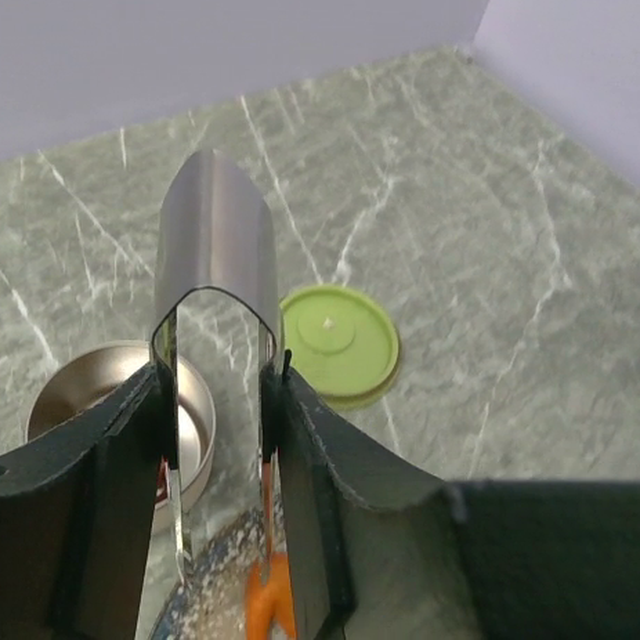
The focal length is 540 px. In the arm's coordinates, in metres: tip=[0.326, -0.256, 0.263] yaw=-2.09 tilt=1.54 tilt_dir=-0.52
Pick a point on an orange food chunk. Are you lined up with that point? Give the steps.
Orange food chunk: at (270, 601)
Where the gripper would land, going straight down: (201, 566)
Offset right in the image ≈ 0.041 m
Offset up in the image ≈ -0.019 m
Image right, in the arm's axes = (cos(yaw), sin(yaw)) = (cos(-2.09), sin(-2.09)) = (-0.496, -0.868)
Image up, in the arm's axes = (-sin(yaw), cos(yaw)) = (0.868, -0.496)
Move = offset right × image right + offset up × image up = 0.041 × (-0.496, -0.868) + (-0.019) × (0.868, -0.496) = (-0.037, -0.026) m
New position = tip + move = (0.326, -0.256) + (-0.037, -0.026) = (0.289, -0.282) m
Distance to move = √((-0.037)² + (-0.026)²) = 0.045 m
Lined up (within 0.02 m)? 0.045 ≥ 0.02, so no
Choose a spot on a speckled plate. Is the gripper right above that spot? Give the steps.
Speckled plate: at (206, 608)
Where the gripper would land, going straight down: (201, 566)
Offset right in the image ≈ 0.004 m
Offset up in the image ≈ -0.022 m
Image right, in the arm's axes = (cos(yaw), sin(yaw)) = (cos(-2.09), sin(-2.09)) = (-0.496, -0.868)
Image up, in the arm's axes = (-sin(yaw), cos(yaw)) = (0.868, -0.496)
Move = offset right × image right + offset up × image up = 0.004 × (-0.496, -0.868) + (-0.022) × (0.868, -0.496) = (-0.021, 0.007) m
New position = tip + move = (0.326, -0.256) + (-0.021, 0.007) = (0.305, -0.249) m
Distance to move = √((-0.021)² + 0.007²) = 0.022 m
Lined up (within 0.02 m)? 0.022 ≥ 0.02, so no
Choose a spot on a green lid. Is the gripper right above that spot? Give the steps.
Green lid: at (342, 339)
Where the gripper would land, going straight down: (201, 566)
Offset right in the image ≈ 0.103 m
Offset up in the image ≈ 0.174 m
Image right, in the arm's axes = (cos(yaw), sin(yaw)) = (cos(-2.09), sin(-2.09)) = (-0.496, -0.868)
Image up, in the arm's axes = (-sin(yaw), cos(yaw)) = (0.868, -0.496)
Move = offset right × image right + offset up × image up = 0.103 × (-0.496, -0.868) + 0.174 × (0.868, -0.496) = (0.100, -0.176) m
New position = tip + move = (0.326, -0.256) + (0.100, -0.176) = (0.426, -0.432) m
Distance to move = √(0.100² + (-0.176)²) = 0.202 m
Lined up (within 0.02 m)? 0.202 ≥ 0.02, so no
